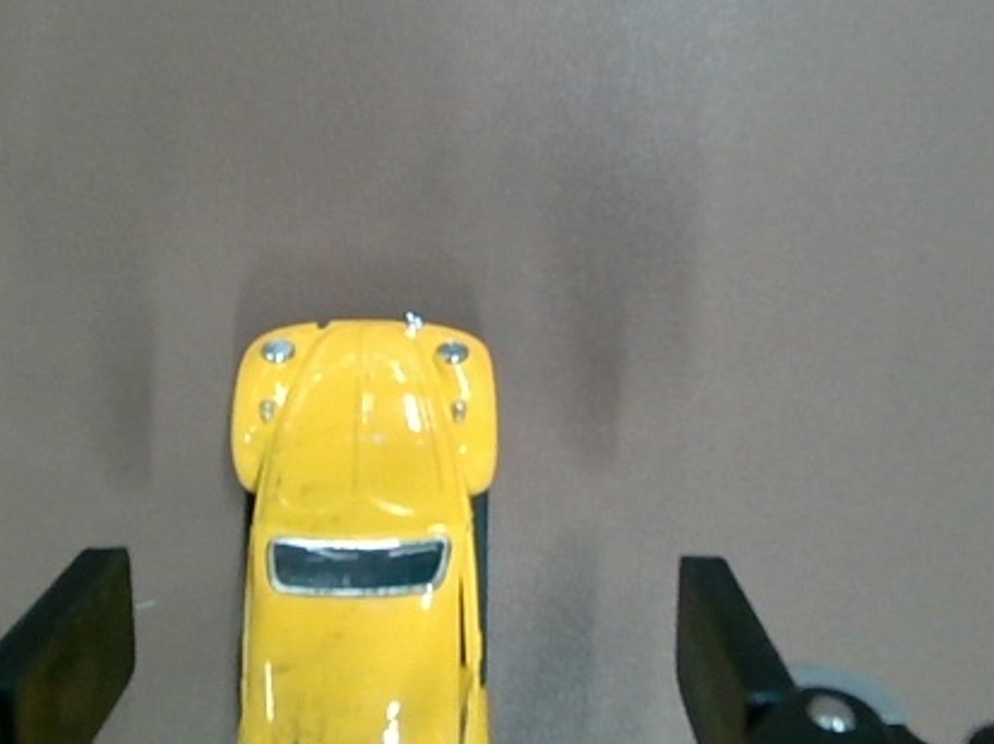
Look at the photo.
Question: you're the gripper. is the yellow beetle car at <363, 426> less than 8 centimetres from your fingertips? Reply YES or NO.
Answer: YES

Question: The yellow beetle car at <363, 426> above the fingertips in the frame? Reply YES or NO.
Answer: YES

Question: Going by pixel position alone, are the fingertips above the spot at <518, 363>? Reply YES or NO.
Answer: NO

